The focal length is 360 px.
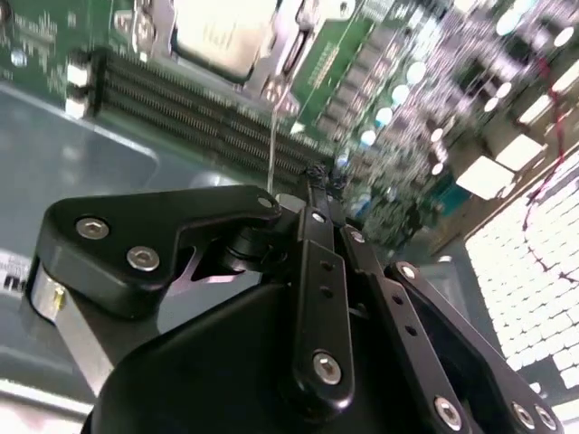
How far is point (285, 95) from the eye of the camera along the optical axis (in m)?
0.190

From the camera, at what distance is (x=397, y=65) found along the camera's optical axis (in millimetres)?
177

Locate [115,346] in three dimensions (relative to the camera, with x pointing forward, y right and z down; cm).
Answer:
(6.4, -3.1, 2.4)

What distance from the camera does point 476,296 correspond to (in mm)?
176

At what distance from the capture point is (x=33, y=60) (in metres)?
0.197

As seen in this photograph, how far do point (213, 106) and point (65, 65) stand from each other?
8.4cm

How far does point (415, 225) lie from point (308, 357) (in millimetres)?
176

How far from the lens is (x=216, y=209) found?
0.097 metres

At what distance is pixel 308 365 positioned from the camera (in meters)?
0.061

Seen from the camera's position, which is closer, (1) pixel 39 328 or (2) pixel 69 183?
(1) pixel 39 328

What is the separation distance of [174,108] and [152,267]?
0.157 meters

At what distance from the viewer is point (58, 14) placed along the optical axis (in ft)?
0.590

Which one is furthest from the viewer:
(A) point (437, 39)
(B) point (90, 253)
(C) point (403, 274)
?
(A) point (437, 39)

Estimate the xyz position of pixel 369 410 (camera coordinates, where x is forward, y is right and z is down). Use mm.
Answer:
(66, 15, 36)

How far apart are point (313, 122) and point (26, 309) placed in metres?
0.161

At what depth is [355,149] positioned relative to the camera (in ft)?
0.692

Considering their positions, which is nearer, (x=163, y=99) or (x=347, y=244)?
(x=347, y=244)

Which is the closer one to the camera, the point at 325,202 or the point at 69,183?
the point at 325,202

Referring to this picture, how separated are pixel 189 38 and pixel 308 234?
0.409ft

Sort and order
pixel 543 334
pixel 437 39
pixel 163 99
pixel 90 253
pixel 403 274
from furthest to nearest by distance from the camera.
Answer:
pixel 163 99, pixel 437 39, pixel 543 334, pixel 403 274, pixel 90 253

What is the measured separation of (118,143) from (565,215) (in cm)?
23.3

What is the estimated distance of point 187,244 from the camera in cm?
9.1

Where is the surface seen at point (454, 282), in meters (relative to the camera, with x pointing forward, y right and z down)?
(0.189, 0.088, 0.036)
